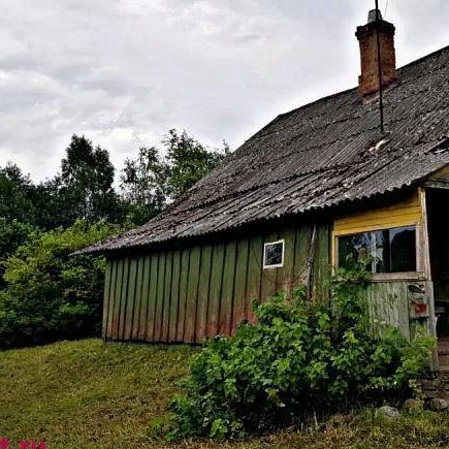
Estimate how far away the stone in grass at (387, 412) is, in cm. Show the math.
Edge pixels: (376, 409), (401, 414)
Physical size: about 24.4 cm
Apparent size = sqrt((401 - 376)^2 + (414 - 409)^2) = 25 px
Focal length: about 640 px
Depth = focal length * physical size / apparent size = 640 * 24.4 / 25 = 624.6 cm
